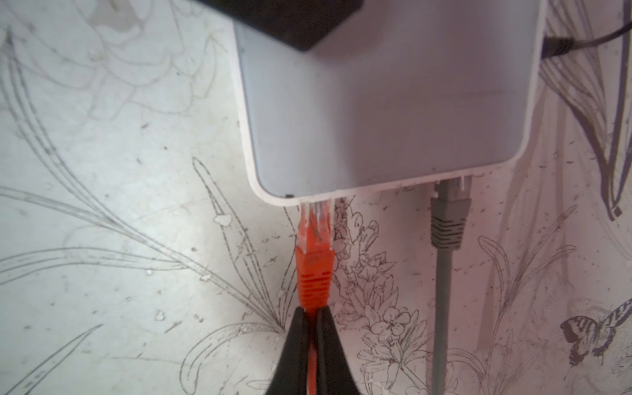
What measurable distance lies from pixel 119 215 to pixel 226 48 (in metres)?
0.067

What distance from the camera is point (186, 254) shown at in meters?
0.088

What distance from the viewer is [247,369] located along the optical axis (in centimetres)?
10.8

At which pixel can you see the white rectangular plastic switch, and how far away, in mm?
(386, 113), 70 mm

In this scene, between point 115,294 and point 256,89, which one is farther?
point 115,294

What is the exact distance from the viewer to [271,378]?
0.370ft

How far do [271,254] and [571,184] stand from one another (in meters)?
0.175

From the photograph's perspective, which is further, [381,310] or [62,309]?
[381,310]

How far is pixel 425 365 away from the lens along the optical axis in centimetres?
13.9

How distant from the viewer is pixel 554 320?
0.161m

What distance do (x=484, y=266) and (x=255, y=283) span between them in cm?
13.0

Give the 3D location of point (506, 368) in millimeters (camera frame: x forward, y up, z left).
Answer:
(161, -119, -142)

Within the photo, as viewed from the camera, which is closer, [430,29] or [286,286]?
[430,29]

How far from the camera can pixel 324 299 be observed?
0.277 feet

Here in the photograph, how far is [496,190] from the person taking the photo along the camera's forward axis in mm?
118

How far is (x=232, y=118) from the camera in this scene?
0.081 metres

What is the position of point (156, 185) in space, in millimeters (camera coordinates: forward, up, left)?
(80, 2, 55)

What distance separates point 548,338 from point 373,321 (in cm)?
15.3

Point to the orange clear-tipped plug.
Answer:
(315,252)
